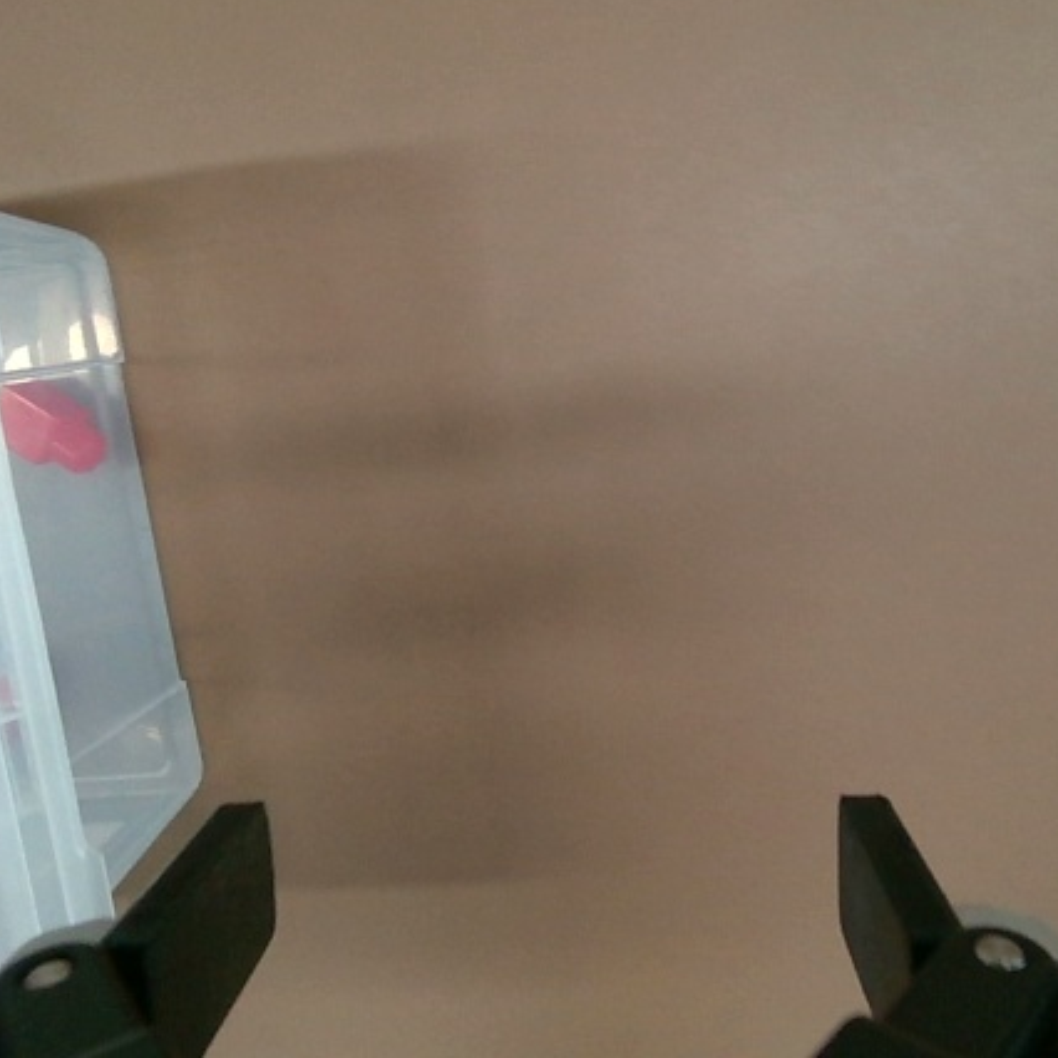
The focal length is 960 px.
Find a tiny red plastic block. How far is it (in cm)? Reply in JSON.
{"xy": [48, 425], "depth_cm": 48.8}
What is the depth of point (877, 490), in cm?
50.0
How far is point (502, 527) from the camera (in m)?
0.527
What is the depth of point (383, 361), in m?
0.520
